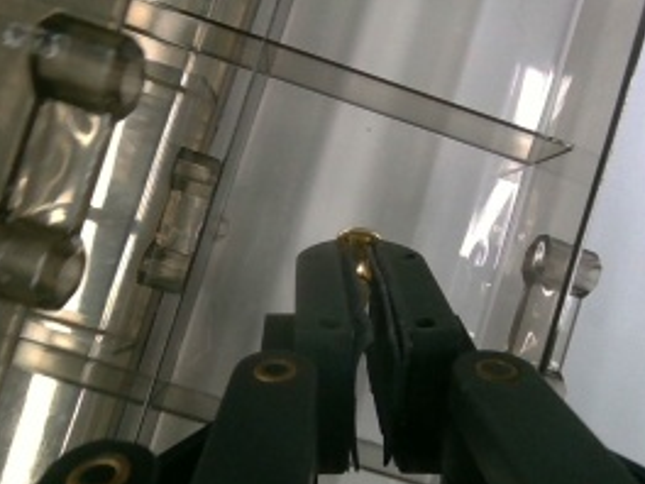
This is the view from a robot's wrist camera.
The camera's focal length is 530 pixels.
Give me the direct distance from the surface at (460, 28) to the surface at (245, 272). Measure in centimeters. 9.1 centimeters
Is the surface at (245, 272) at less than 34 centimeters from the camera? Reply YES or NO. YES
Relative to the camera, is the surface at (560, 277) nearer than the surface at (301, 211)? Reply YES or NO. YES
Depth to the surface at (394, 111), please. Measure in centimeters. 14.9 centimeters
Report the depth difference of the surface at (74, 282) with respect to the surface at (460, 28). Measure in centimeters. -8.7 centimeters
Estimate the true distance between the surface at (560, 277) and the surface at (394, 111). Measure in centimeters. 6.8 centimeters
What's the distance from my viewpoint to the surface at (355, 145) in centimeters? 14.8 centimeters
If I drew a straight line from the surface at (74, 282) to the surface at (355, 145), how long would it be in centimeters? 9.7 centimeters
